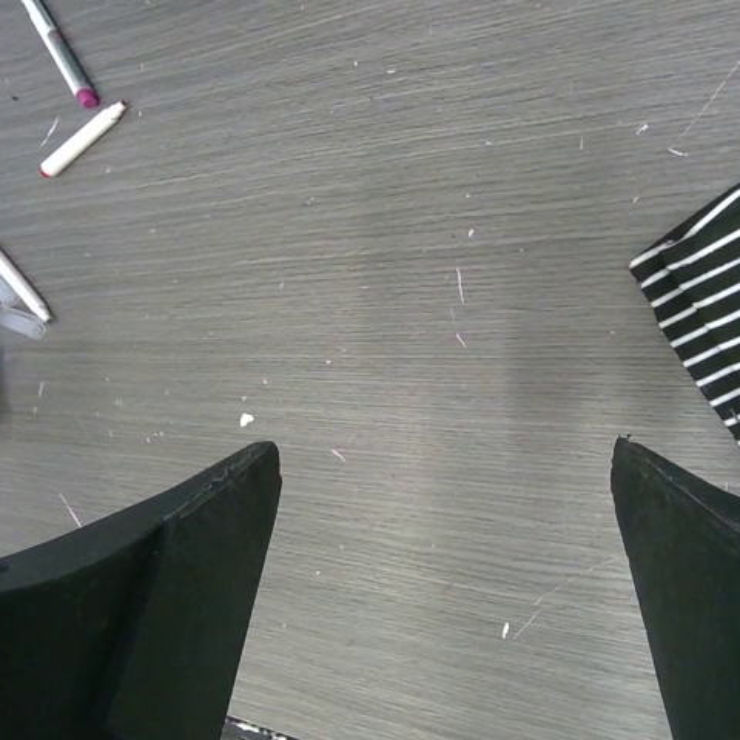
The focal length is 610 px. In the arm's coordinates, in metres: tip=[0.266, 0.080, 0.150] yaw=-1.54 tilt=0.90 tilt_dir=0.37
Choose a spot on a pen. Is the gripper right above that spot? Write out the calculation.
Pen: pixel (74, 76)
Going straight down, the gripper lands at: (561, 404)
Offset right in the image ≈ -0.300 m
Offset up in the image ≈ 0.195 m
Image right, in the arm's axes = (cos(yaw), sin(yaw)) = (cos(-1.54), sin(-1.54)) = (0.031, -1.000)
Image up, in the arm's axes = (-sin(yaw), cos(yaw)) = (1.000, 0.031)
Move = offset right · image right + offset up · image up = -0.300 · (0.031, -1.000) + 0.195 · (1.000, 0.031) = (0.186, 0.306) m
Goal = tip + move = (0.266, 0.080) + (0.186, 0.306) = (0.452, 0.386) m
Distance to move = √(0.186² + 0.306²) = 0.358 m
Lined up (within 0.02 m)? 0.358 ≥ 0.02, so no
